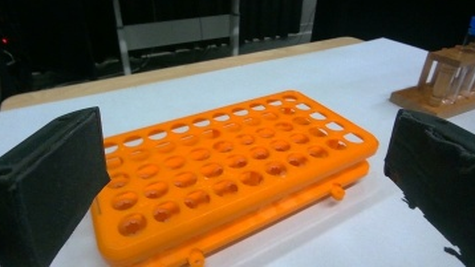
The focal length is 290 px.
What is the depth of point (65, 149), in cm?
7.2
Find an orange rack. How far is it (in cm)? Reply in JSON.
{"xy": [216, 170], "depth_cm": 23.2}
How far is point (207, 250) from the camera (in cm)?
20.3
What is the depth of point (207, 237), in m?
0.20
